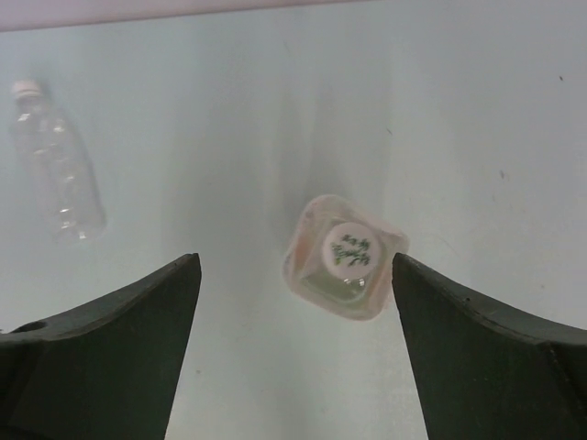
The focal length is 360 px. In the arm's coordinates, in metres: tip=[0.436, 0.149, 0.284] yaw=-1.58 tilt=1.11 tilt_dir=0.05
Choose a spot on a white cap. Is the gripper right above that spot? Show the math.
White cap: pixel (351, 247)
Going straight down, the gripper lands at: (326, 287)
Offset right in the image: about 0.025 m
Offset up in the image: about 0.011 m
Image right, in the arm's axes = (cos(yaw), sin(yaw)) = (cos(-1.58), sin(-1.58)) = (-0.009, -1.000)
Image up, in the arm's axes = (-sin(yaw), cos(yaw)) = (1.000, -0.009)
Move = offset right * image right + offset up * image up = 0.025 * (-0.009, -1.000) + 0.011 * (1.000, -0.009) = (0.011, -0.025) m
Goal = tip + move = (0.436, 0.149) + (0.011, -0.025) = (0.447, 0.124) m
Length of the move = sqrt(0.011^2 + (-0.025)^2) = 0.027 m
Lined up (within 0.02 m)? 0.027 >= 0.02, so no
